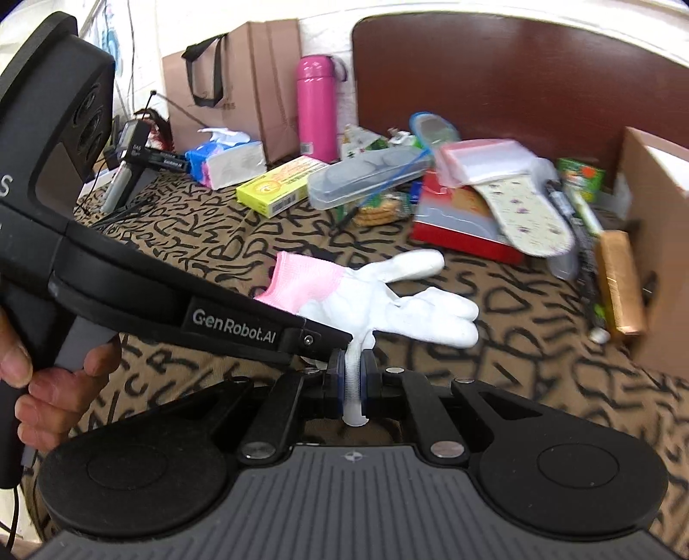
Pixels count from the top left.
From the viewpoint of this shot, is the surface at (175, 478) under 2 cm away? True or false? false
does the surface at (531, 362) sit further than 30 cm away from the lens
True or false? false
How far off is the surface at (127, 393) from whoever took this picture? approx. 17.8 cm
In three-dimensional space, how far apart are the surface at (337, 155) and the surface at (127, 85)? approx. 94.2 cm
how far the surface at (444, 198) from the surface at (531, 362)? approx. 18.2 cm
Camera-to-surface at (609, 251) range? approx. 18.5 cm
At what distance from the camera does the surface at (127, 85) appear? approx. 76.9 cm
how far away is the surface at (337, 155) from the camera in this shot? approx. 51.7 cm
